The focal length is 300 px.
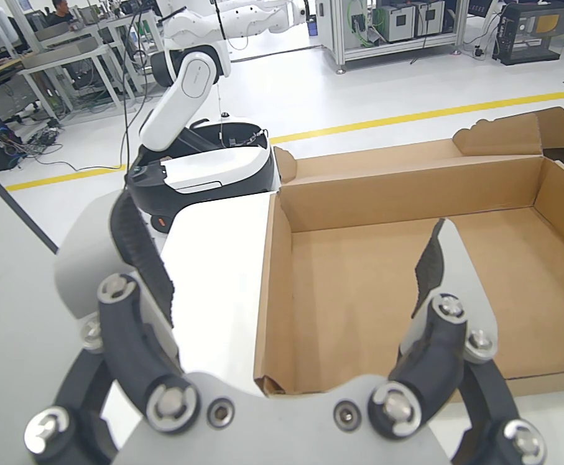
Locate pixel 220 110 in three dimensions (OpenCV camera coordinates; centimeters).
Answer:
(-51.8, -102.5, 241.6)

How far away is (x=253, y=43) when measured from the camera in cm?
384.7

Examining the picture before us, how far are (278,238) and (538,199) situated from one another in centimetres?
31.0

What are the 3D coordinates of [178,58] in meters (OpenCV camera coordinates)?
(-0.411, -0.688, 1.111)

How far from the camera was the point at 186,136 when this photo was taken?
1412mm

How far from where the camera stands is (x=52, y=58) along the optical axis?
2.666 m

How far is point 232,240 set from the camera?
1.309 ft

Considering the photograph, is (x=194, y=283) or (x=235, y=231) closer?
(x=194, y=283)

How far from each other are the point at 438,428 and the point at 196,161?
52.36 inches

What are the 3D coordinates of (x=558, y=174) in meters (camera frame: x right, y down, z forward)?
(0.299, -0.061, 0.301)

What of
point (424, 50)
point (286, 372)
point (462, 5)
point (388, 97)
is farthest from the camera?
point (424, 50)

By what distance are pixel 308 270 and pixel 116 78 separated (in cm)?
368.9

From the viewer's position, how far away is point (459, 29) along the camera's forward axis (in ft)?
8.196

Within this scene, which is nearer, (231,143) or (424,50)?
(231,143)

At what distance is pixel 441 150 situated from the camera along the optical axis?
0.537 meters

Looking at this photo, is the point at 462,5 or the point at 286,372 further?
the point at 462,5

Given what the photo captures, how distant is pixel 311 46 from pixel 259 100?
57.38 inches

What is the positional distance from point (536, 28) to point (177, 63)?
9.372ft

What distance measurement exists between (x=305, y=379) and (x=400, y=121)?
2038 mm

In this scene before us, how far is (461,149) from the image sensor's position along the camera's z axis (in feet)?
1.682

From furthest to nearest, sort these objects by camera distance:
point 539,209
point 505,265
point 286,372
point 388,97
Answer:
point 388,97, point 539,209, point 505,265, point 286,372

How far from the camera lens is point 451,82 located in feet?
7.197

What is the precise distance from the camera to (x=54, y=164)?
7.772ft
